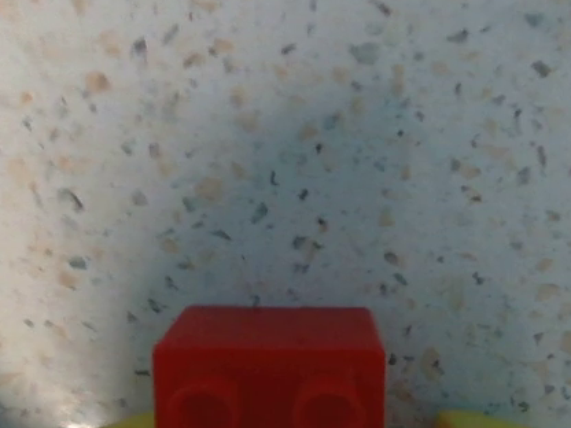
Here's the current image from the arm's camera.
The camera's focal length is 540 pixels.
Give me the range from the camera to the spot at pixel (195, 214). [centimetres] roughly 8.9 centimetres
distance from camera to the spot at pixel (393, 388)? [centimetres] roughly 9.1 centimetres
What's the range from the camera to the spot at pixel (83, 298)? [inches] roughly 3.6 inches
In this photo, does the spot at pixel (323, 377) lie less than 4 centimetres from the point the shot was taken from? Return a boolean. false
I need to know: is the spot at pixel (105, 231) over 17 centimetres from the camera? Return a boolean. false
